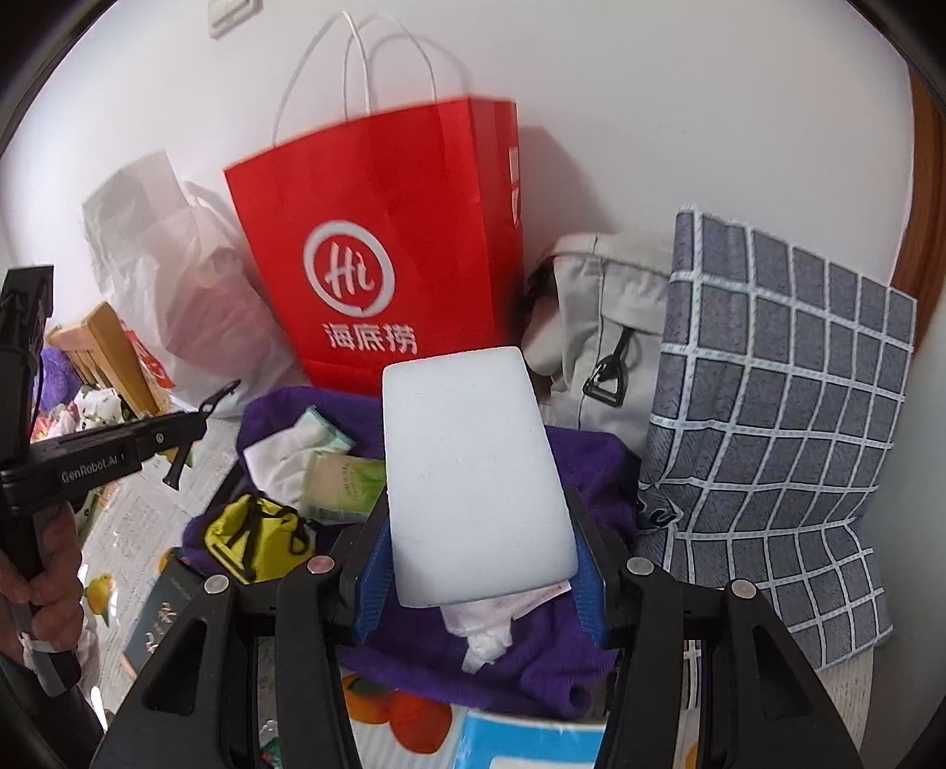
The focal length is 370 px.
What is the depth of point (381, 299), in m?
0.271
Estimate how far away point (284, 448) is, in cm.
29.0
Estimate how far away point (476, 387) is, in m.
0.122
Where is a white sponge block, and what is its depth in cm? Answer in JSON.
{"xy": [480, 524], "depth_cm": 9.3}
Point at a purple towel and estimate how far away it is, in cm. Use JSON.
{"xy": [550, 666], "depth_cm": 17.4}
